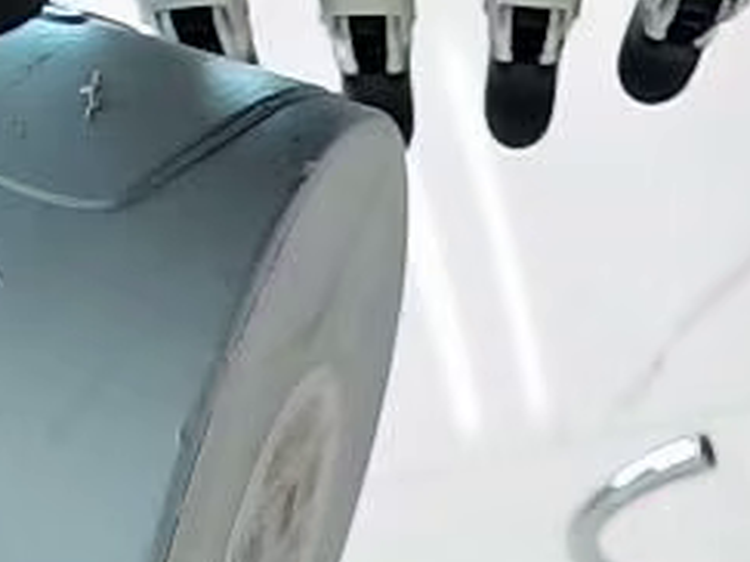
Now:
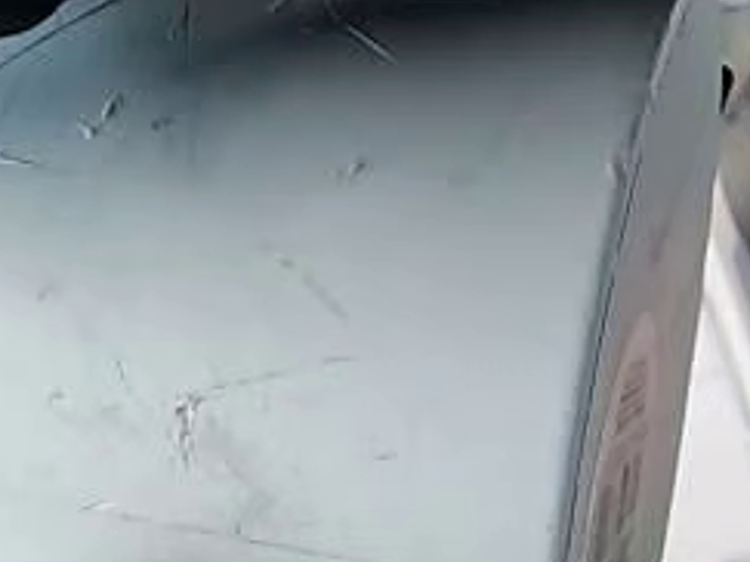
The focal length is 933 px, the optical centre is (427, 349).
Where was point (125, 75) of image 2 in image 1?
moved
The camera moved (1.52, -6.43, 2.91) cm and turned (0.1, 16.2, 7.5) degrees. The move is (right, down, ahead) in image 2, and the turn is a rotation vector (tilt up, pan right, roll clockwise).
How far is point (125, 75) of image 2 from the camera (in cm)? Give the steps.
In image 1: it moved, so can't triangulate
Estimated depth ~ 7.3 cm
